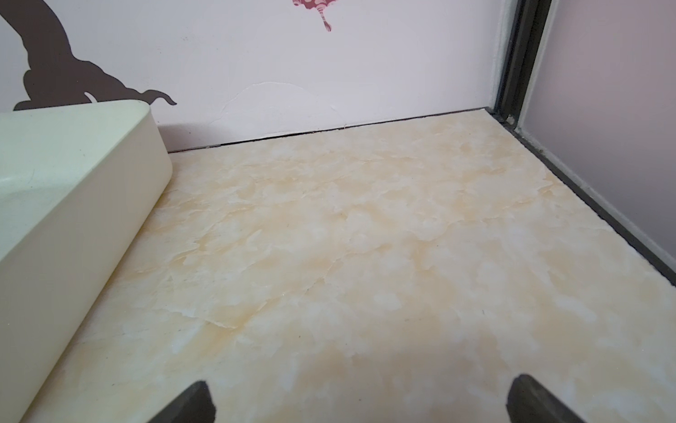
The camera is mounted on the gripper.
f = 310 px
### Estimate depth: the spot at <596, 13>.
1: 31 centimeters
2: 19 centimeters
1

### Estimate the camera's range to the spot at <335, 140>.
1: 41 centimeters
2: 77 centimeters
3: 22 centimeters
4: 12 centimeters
1

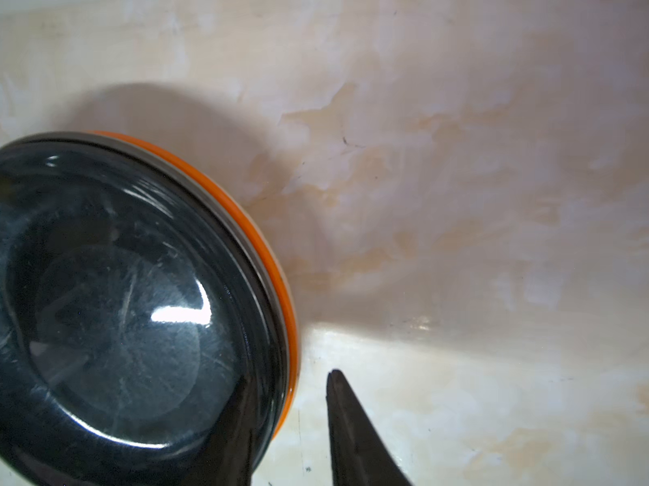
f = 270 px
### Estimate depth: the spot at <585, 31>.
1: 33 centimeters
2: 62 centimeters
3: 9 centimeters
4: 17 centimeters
3

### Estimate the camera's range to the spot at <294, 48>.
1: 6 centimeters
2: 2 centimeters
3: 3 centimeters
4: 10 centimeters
4

